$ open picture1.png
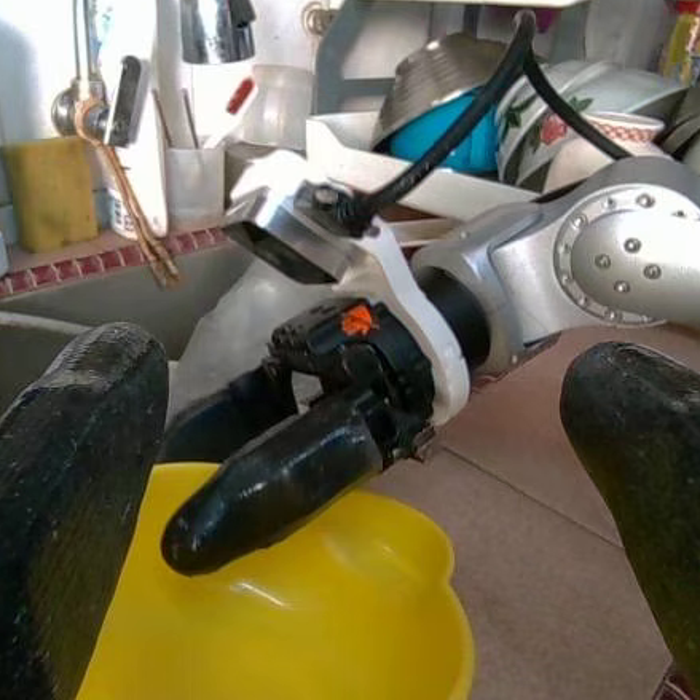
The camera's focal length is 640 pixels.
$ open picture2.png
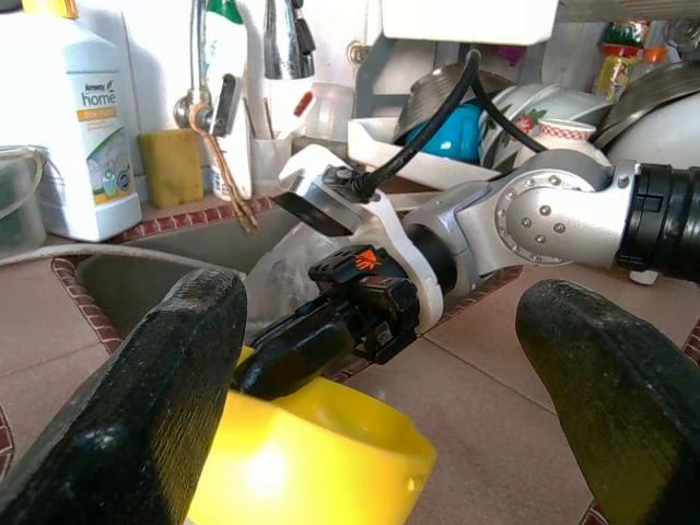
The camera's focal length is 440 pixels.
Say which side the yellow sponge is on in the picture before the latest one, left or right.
left
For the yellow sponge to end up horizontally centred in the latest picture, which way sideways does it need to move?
right
